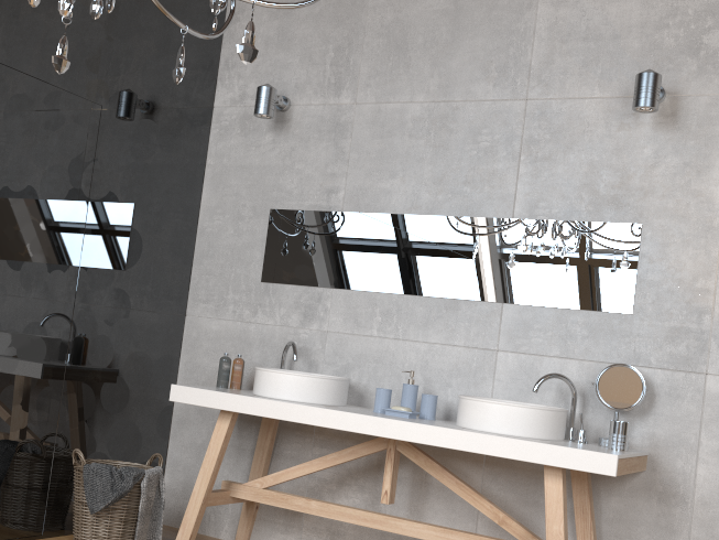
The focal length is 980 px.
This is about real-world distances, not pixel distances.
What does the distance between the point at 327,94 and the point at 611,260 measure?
65.5 inches

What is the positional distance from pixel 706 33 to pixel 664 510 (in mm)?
1950

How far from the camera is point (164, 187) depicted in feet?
16.2

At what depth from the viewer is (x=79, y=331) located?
445 cm

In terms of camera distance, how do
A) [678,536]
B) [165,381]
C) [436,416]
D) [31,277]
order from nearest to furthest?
[678,536] < [31,277] < [436,416] < [165,381]

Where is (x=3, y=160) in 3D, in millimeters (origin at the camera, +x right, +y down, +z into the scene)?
(-1475, -455, 3989)

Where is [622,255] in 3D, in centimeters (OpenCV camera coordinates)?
(110, -6, 415)

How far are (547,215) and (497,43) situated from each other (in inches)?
33.5

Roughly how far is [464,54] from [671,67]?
94 centimetres

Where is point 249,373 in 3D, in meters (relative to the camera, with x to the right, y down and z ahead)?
(-0.56, 0.52, 4.91)

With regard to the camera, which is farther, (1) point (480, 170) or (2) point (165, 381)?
(2) point (165, 381)

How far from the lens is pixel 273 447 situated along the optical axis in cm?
479

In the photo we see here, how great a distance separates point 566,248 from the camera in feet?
14.0

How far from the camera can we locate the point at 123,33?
4592 mm

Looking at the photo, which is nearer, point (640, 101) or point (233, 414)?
point (640, 101)

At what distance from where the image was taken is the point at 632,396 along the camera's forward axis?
397 cm

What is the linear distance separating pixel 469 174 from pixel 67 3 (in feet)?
7.36

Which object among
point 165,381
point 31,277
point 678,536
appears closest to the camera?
point 678,536

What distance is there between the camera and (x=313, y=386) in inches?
168

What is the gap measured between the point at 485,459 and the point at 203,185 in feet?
7.33

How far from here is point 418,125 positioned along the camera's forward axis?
4676 millimetres

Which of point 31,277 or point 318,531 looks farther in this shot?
point 318,531

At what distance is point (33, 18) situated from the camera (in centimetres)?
409
